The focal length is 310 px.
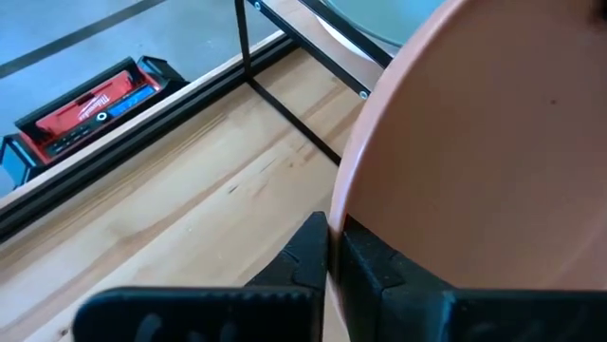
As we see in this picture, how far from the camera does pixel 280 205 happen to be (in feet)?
1.139

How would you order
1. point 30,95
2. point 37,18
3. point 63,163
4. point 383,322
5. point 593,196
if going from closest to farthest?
point 383,322 < point 593,196 < point 63,163 < point 30,95 < point 37,18

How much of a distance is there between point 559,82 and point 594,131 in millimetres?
37

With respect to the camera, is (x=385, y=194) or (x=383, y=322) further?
(x=385, y=194)

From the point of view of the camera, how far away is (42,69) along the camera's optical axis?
1.427 meters

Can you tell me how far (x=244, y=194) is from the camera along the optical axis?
349 millimetres

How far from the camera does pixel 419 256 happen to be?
12.5 centimetres

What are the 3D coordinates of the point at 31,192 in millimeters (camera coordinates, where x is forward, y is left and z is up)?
(306, 276, -19)

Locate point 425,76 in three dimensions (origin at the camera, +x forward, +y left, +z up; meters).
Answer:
(0.099, -0.039, 0.031)

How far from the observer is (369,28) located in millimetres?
223

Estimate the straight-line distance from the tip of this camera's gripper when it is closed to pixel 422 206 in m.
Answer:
0.036

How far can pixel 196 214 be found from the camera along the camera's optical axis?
13.13 inches

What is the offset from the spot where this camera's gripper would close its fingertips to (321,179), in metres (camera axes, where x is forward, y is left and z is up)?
(0.257, -0.009, 0.012)

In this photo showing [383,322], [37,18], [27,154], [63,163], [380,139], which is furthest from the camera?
[37,18]

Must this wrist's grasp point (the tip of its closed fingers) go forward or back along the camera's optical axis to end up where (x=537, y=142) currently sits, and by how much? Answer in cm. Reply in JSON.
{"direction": "forward", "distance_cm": 2.2}

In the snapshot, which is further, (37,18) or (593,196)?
(37,18)

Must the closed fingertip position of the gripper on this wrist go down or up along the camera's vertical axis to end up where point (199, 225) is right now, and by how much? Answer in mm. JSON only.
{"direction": "down", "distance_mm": 37}

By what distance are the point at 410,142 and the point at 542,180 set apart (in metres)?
0.084

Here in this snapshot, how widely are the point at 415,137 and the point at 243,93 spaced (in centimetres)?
33.8

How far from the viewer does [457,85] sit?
105mm

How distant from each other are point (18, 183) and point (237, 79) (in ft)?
2.625

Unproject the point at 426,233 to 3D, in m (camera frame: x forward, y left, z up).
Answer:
(0.122, -0.048, -0.024)

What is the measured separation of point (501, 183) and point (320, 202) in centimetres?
23.4

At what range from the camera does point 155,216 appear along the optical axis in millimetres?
328

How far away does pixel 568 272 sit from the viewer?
166mm

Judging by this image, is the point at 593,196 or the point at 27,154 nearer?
the point at 593,196

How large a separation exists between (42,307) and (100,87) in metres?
0.816
